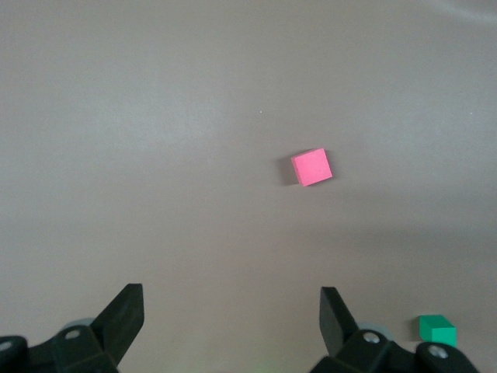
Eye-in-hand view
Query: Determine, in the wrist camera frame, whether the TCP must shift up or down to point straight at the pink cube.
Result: Up
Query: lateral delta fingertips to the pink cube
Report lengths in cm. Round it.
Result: 13 centimeters to the right
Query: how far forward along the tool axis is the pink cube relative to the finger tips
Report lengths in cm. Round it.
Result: 42 centimeters
